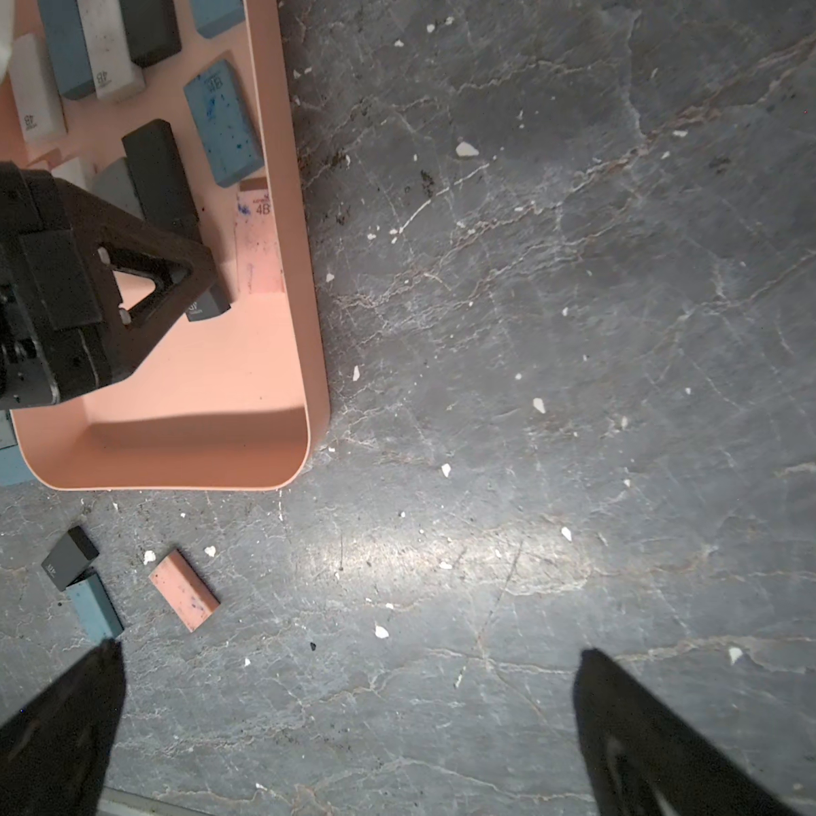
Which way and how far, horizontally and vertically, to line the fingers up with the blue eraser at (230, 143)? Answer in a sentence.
The in-plane displacement between the gripper axis and the blue eraser at (230, 143) amounts to 6.0 cm to the left and 9.6 cm up.

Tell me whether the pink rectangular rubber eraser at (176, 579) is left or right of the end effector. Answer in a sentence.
The side of the gripper that the pink rectangular rubber eraser at (176, 579) is on is the left.

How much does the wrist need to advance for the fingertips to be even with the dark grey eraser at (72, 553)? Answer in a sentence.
In the gripper's forward direction, the gap from the tips to the dark grey eraser at (72, 553) measures 17.8 cm.

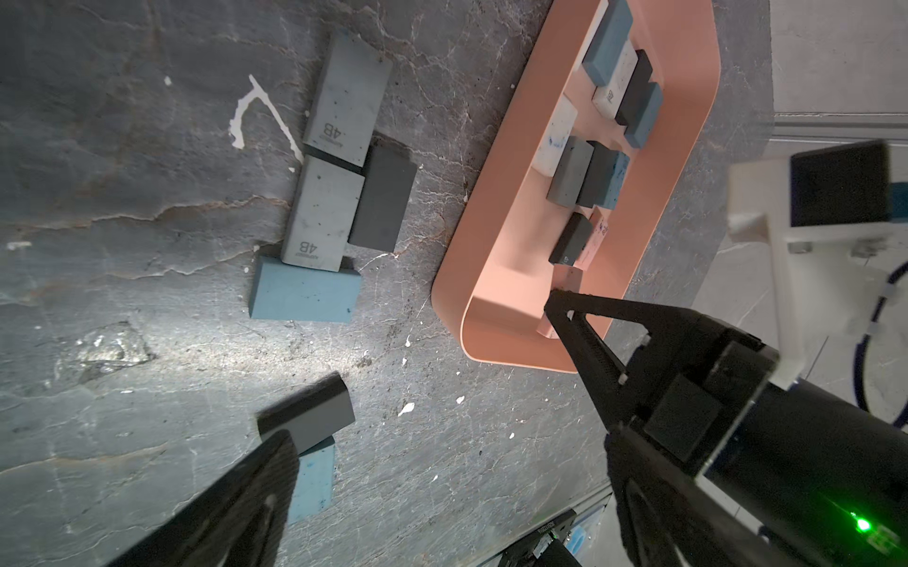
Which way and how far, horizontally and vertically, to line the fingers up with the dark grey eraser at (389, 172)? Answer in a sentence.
The in-plane displacement between the gripper axis and the dark grey eraser at (389, 172) amounts to 3.0 cm to the left and 5.9 cm up.

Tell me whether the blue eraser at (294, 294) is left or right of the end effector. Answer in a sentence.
The side of the gripper that the blue eraser at (294, 294) is on is the left.

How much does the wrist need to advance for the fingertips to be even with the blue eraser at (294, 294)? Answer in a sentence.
In the gripper's forward direction, the gap from the tips to the blue eraser at (294, 294) measures 6.0 cm.

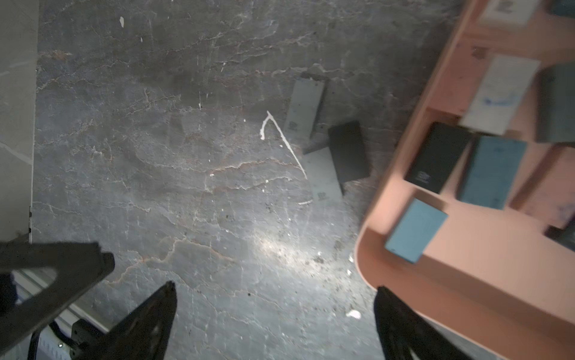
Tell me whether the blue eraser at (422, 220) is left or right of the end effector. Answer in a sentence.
The side of the gripper that the blue eraser at (422, 220) is on is the right.

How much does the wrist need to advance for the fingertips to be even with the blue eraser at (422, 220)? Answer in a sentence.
In the gripper's forward direction, the gap from the tips to the blue eraser at (422, 220) measures 6.6 cm.

